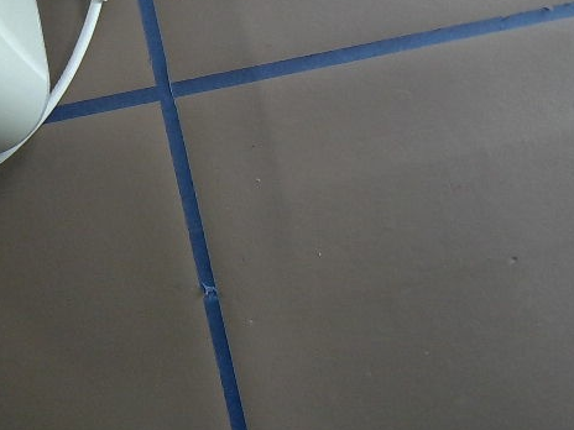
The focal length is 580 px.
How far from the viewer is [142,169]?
0.369 metres

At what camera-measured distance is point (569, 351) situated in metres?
0.398

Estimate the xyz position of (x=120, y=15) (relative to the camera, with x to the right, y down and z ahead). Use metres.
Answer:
(-0.107, -0.129, 0.367)

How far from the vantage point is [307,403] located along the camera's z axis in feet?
1.253

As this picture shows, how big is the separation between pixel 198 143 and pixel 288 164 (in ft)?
0.199

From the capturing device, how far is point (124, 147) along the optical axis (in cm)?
36.8

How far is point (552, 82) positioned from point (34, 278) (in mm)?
367

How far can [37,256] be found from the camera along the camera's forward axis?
0.364 m

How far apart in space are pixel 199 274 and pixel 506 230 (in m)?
0.208

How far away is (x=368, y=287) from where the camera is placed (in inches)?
15.14

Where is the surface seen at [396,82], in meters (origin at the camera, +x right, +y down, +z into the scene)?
(0.073, -0.089, 0.384)

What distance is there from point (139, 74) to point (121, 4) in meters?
0.047

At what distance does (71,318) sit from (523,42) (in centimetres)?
35.1

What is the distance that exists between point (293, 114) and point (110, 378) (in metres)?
0.208

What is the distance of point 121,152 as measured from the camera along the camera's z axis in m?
0.368

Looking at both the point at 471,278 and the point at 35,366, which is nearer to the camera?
the point at 35,366

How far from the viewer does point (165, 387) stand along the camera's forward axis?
0.373 meters

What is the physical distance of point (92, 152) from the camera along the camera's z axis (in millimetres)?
366

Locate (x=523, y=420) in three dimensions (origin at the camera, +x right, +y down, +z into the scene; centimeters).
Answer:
(16.0, 13.9, 39.6)
